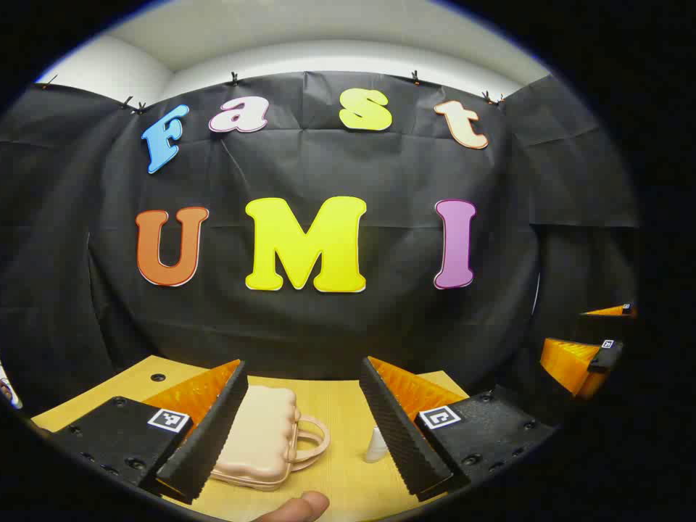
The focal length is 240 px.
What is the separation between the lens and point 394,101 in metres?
0.66

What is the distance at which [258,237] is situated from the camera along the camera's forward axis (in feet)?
1.97

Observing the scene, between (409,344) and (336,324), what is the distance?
244mm

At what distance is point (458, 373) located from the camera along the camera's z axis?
2.249 ft

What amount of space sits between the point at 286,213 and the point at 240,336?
1.414 feet

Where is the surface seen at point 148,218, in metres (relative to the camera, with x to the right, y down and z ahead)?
(-0.659, -0.171, 0.552)

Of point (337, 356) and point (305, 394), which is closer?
point (305, 394)

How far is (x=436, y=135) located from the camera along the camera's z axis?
2.190 feet

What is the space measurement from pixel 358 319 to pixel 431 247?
1.009ft

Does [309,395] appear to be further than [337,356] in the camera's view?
No

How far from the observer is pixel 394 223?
2.072 feet

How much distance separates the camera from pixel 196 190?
1.926 feet

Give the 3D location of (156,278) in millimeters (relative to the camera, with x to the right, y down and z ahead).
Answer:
(-604, 61, 556)

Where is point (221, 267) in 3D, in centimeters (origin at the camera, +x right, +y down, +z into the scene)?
(-35.9, 2.2, 59.1)

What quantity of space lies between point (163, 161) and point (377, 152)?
2.431 ft

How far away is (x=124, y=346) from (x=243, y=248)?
2.366 feet

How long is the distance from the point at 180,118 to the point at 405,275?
1.06 metres

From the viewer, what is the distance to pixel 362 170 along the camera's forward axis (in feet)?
2.07

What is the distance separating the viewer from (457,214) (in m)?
0.65

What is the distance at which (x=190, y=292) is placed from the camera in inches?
22.76
